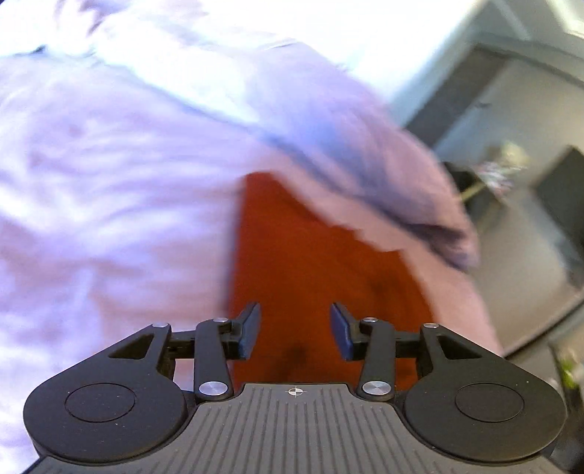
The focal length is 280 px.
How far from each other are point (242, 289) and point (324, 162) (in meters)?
0.349

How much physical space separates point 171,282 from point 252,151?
29.6cm

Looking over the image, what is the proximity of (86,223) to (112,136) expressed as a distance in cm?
16.0

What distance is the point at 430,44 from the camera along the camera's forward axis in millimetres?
1460

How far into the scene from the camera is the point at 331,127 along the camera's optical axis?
507 millimetres

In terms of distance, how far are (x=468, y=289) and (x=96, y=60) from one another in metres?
1.008

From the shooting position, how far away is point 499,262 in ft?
5.056

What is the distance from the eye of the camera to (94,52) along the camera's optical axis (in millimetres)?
379

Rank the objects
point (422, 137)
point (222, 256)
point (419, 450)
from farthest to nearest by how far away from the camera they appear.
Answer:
point (422, 137)
point (222, 256)
point (419, 450)

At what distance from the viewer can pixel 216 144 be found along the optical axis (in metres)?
0.410

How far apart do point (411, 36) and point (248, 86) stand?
1.759 metres

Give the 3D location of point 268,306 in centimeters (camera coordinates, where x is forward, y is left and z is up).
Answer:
(24.5, 2.1, -6.3)

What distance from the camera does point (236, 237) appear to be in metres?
0.298

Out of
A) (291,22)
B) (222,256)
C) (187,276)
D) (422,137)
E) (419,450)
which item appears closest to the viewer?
(419,450)

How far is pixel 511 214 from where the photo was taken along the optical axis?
1542 millimetres

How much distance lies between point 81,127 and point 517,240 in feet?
7.229

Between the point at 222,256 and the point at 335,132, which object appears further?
the point at 335,132

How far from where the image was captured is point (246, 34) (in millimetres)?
655

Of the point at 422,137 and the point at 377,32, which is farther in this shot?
the point at 422,137

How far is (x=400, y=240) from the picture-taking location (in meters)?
0.514

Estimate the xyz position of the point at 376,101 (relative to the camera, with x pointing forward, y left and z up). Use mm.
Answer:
(810, -279, 453)

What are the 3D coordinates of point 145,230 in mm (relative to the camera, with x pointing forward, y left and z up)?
(243, 143, 7)

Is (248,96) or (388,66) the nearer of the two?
(248,96)
